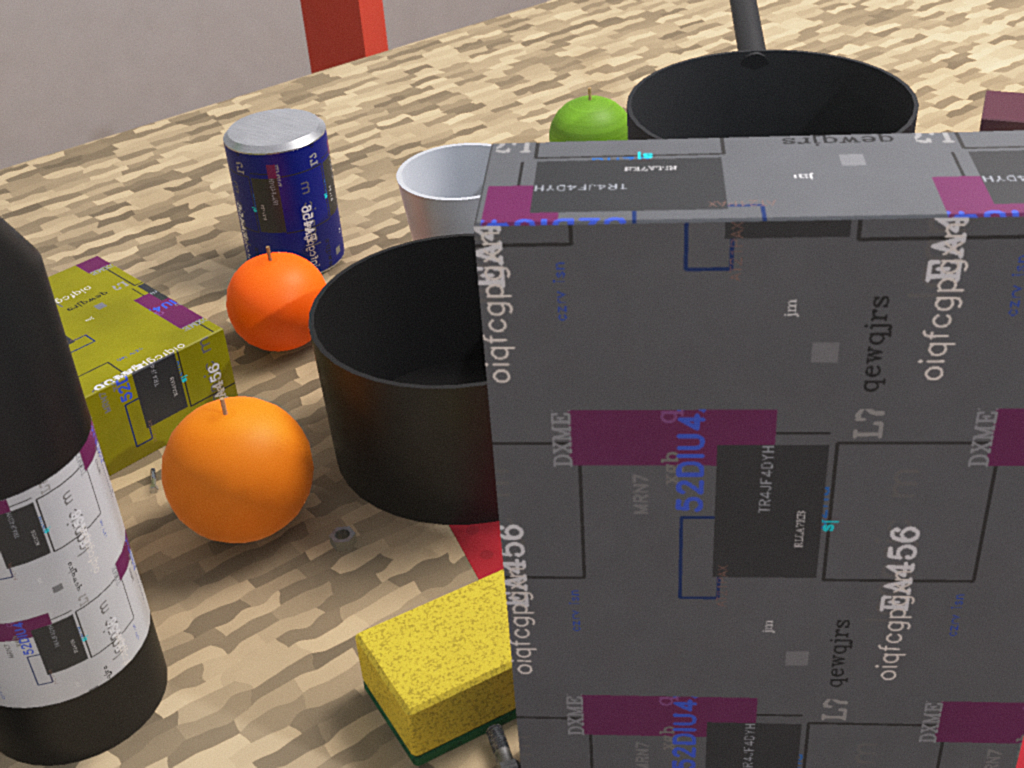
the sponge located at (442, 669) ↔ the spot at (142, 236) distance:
0.584 metres.
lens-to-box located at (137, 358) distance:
0.775 metres.
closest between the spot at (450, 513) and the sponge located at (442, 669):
The sponge located at (442, 669).
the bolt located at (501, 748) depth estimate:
0.578 metres.
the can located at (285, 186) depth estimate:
0.914 metres.
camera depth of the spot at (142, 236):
1.039 metres.
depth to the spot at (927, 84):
1.196 metres.
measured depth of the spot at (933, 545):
0.436 metres.
